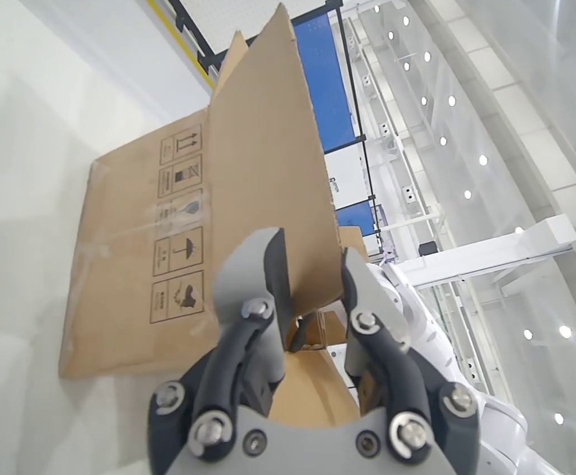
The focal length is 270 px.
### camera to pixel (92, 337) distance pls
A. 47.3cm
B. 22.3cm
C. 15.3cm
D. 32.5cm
B

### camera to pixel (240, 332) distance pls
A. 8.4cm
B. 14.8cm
A

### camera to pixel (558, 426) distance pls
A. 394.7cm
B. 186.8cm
A

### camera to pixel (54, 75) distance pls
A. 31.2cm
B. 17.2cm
A

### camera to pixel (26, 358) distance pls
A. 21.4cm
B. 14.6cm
A

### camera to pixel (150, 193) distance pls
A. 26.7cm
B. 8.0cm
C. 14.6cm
A

